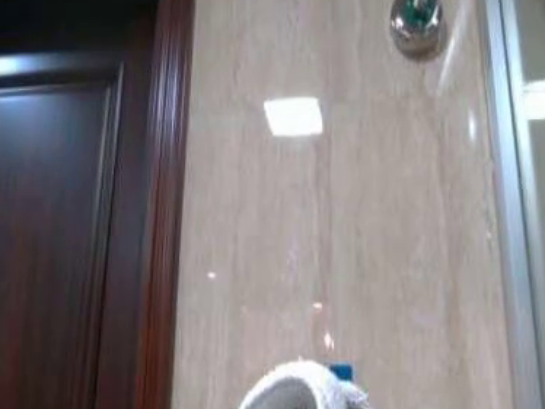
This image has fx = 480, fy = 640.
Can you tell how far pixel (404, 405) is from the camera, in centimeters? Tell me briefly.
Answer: Roughly 65.1 centimeters.
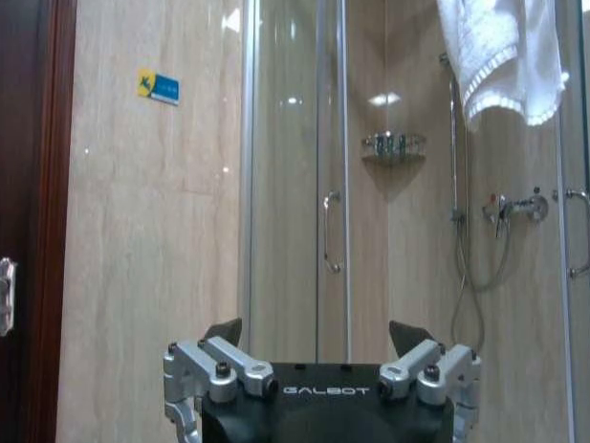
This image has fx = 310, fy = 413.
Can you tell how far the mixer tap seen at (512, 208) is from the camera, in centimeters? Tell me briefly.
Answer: Roughly 114.7 centimeters.
